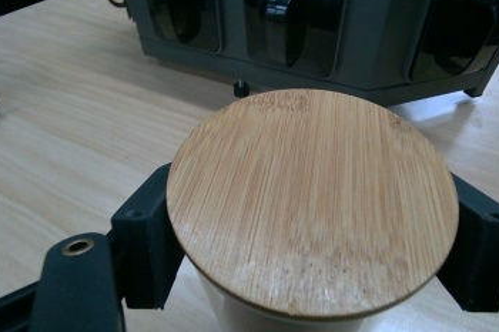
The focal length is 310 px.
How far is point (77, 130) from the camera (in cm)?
28.7
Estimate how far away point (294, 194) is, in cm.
7.2
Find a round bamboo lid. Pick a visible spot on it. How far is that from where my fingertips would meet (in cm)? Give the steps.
Where the fingertips would meet: pixel (294, 178), depth ≈ 11.2 cm
Round bamboo lid: pixel (314, 198), depth ≈ 7.1 cm
Ahead = object depth - fingertip depth = 7.1 - 11.2 = -4.1 cm
Right of the fingertips ≈ 0.1 cm
Down from the fingertips ≈ 0.2 cm
Distance = √(ahead² + right² + down²) = √((-4.1)² + 0.1² + 0.2²) = 4.1 cm
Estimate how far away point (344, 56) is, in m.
0.242
